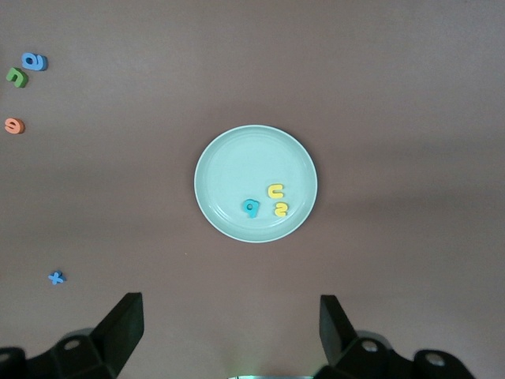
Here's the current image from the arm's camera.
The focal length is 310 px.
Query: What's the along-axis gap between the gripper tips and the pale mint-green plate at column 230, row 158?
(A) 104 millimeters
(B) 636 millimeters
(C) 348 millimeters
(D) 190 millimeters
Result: C
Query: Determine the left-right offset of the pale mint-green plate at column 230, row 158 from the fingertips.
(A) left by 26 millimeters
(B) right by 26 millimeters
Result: A
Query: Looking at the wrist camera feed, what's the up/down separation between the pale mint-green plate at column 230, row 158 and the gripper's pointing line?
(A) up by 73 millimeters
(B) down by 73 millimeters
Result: A
